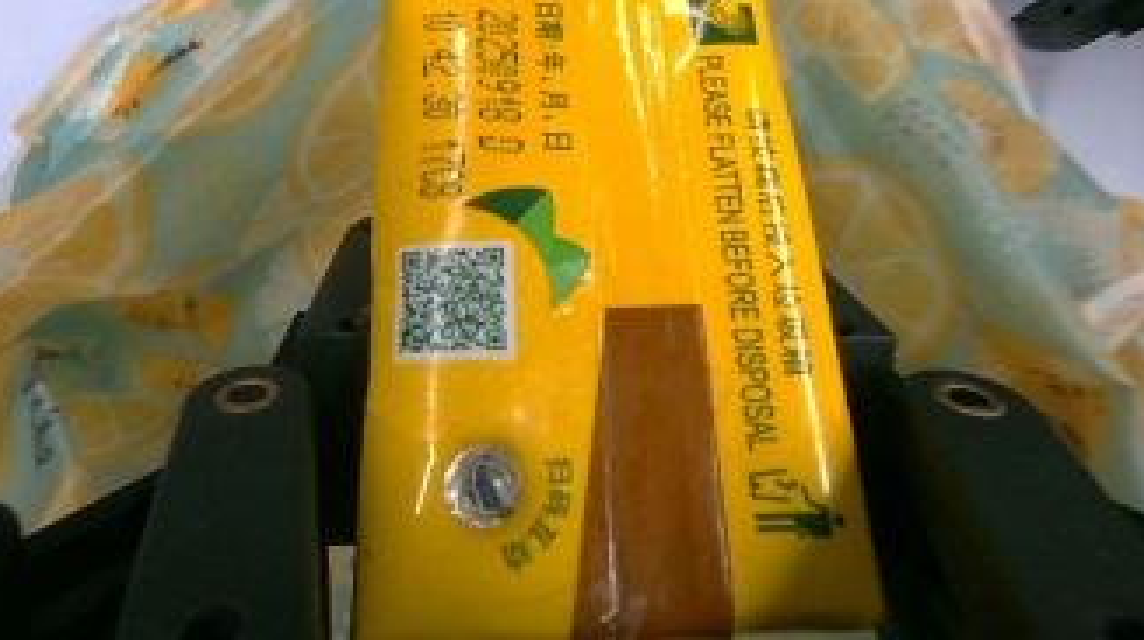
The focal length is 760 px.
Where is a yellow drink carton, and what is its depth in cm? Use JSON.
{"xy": [603, 309], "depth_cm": 7.2}
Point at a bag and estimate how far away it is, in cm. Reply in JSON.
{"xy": [173, 204], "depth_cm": 12.9}
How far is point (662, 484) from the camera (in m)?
0.07
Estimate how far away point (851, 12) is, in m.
0.16
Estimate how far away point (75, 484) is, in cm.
10.5
